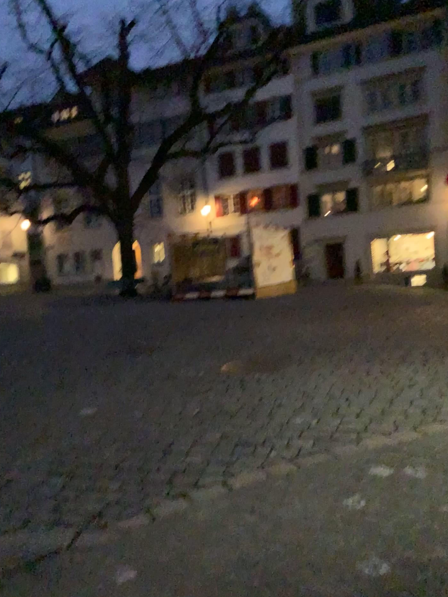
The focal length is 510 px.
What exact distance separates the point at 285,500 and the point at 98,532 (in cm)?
84

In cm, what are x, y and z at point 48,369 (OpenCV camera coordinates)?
(-170, 69, 492)

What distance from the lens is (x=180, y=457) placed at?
9.92 feet

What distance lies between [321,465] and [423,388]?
1.47 meters

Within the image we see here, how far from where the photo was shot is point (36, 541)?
225 cm

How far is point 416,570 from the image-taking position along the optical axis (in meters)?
1.72

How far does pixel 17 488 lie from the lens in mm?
2767

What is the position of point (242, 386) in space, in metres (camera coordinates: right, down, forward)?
(0.16, 0.75, 4.35)

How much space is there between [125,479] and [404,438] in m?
1.60

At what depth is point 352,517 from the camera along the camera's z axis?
211cm

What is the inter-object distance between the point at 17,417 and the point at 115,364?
1266 millimetres

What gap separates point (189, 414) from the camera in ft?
12.2

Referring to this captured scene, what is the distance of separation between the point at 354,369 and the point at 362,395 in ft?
2.13

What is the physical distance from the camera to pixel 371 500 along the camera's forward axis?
7.34ft

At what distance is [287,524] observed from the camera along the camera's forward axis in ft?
6.95

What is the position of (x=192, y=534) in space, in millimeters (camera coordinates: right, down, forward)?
(-132, 984, 2122)

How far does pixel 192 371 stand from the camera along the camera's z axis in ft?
15.4

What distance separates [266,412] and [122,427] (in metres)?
1.02
